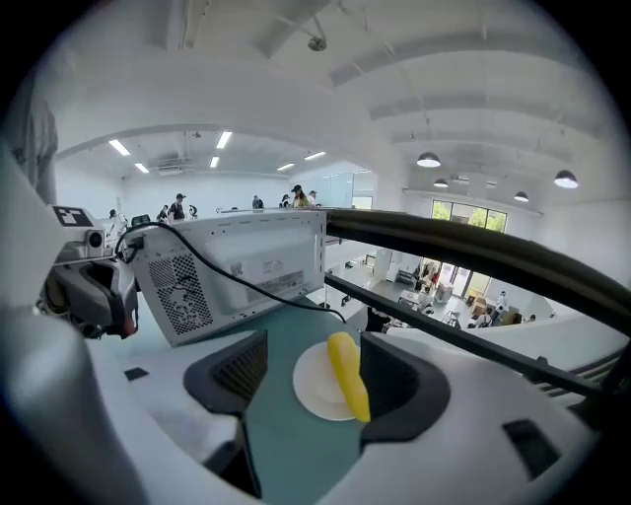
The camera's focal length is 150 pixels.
**Question:** Which has the larger depth value, point (213, 163) or the plate near (312, 388)?
**Answer:** Point (213, 163)

**Question:** Estimate how far point (388, 227) lies from the plate near (312, 388) in the physical scene.
**Answer:** Roughly 0.32m

**Question:** Between point (196, 310) and point (277, 160), which is nearer the lens?
**Answer:** Point (196, 310)

**Question:** Using depth, how far is point (351, 179) from point (412, 237)?
**Answer:** Roughly 5.21m

**Question:** Quick one: depth of point (351, 179)?
**Answer:** Roughly 4.64m

**Question:** Hey, which is nearer the camera, point (412, 237) or point (312, 158)?
**Answer:** Point (412, 237)

**Question:** please estimate depth for point (388, 227)
**Answer:** Roughly 0.27m

